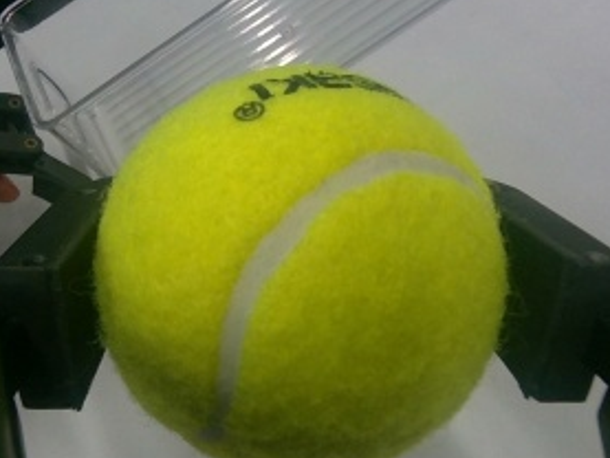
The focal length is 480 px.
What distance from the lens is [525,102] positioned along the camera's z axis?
223 mm

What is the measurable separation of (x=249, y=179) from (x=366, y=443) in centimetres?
4.0

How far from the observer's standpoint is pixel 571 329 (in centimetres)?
7.8

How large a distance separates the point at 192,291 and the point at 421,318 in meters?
0.03

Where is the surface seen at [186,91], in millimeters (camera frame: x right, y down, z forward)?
(-70, -81, 275)

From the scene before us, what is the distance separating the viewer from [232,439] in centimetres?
6.6

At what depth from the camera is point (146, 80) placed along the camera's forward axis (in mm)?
287

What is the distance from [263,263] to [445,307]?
0.03 meters

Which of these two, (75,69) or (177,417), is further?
(75,69)

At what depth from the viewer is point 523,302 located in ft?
0.28

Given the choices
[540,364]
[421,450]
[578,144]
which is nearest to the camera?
[540,364]

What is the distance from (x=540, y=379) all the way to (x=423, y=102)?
177mm

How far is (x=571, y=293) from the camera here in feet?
0.25

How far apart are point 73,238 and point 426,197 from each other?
5.4cm

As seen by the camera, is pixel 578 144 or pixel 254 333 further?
pixel 578 144

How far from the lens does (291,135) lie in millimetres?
62

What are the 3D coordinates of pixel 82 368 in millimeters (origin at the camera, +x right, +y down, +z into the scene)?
(-36, 23, 75)

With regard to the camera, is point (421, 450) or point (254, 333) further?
point (421, 450)

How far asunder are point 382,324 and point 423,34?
0.23 metres

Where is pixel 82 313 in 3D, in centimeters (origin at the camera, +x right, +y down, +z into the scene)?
(-3.6, 1.4, 7.4)

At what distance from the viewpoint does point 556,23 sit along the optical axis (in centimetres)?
23.9

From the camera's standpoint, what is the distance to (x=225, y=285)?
58 millimetres

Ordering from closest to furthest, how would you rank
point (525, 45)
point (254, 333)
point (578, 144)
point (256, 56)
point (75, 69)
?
point (254, 333) < point (578, 144) < point (525, 45) < point (256, 56) < point (75, 69)
